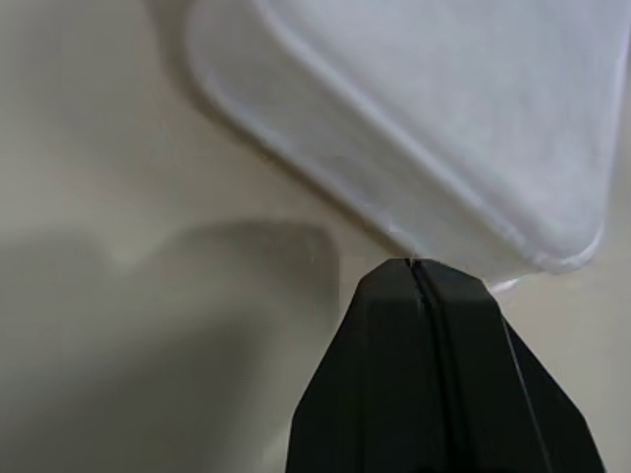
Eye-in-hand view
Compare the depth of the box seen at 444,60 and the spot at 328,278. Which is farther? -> The spot at 328,278
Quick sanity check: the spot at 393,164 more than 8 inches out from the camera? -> No
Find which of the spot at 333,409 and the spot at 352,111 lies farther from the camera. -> The spot at 352,111
